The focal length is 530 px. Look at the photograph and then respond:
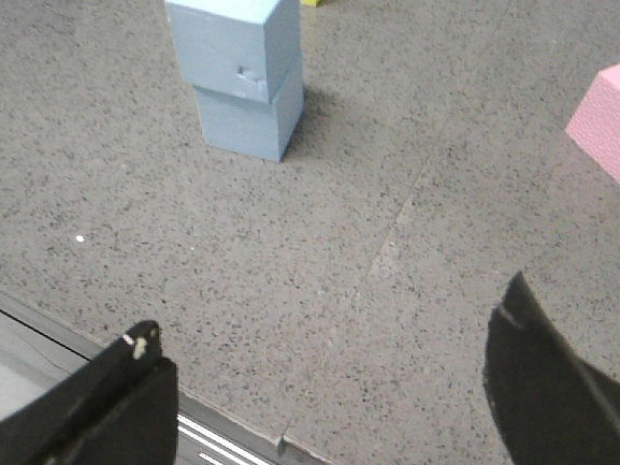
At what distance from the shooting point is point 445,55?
0.452 metres

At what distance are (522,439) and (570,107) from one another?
0.386 meters

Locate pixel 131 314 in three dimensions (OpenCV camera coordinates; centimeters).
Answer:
(-10.6, 4.8, 32.0)

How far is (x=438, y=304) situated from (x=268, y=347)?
0.107 m

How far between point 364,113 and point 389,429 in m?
0.235

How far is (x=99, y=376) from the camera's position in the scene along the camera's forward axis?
90mm

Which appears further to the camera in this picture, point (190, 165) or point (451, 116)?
point (451, 116)

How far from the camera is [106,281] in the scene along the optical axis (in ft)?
1.088

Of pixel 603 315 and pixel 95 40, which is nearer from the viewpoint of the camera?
pixel 603 315

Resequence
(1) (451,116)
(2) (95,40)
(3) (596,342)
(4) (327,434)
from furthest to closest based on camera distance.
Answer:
(2) (95,40) > (1) (451,116) > (3) (596,342) > (4) (327,434)

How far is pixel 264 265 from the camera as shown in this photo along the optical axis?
33.9cm

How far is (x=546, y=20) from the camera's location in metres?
0.479

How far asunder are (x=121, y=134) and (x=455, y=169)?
0.249 meters

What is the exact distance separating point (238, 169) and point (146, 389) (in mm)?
290

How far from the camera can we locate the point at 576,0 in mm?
496

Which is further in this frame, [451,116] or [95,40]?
[95,40]

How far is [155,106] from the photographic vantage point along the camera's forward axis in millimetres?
414

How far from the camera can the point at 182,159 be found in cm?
38.5

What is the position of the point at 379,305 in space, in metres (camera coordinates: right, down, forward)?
(0.043, 0.044, 0.324)

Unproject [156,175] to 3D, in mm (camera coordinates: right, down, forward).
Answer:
(-109, -41, 377)

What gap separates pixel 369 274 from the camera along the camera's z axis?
0.336 metres

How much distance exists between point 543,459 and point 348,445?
20.5 cm

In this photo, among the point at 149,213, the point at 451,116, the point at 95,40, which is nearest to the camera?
the point at 149,213
